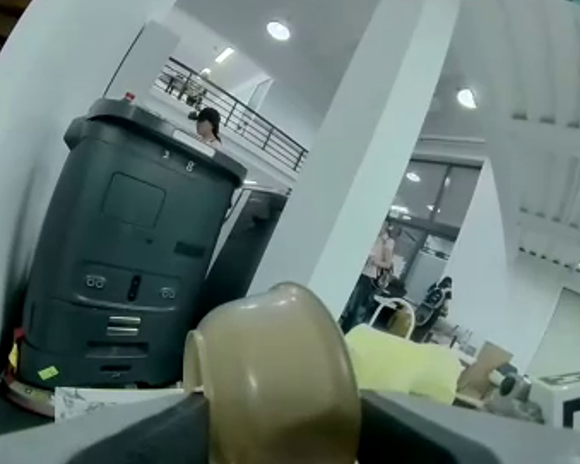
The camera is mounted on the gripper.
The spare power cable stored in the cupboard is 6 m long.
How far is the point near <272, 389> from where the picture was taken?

0.07 m.

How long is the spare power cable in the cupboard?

6 m

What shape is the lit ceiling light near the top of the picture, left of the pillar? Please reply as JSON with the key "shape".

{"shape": "round"}

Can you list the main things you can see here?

Dark bin-like unit, tan rounded object, pillar, yellow cloth-like item, railing, people, ceiling lights

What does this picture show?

A tilted view of a bright indoor space with a shiny tan object up close, a large dark bin-like unit, a white pillar and people in the background.

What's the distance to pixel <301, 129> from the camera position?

6.30 m from the camera.

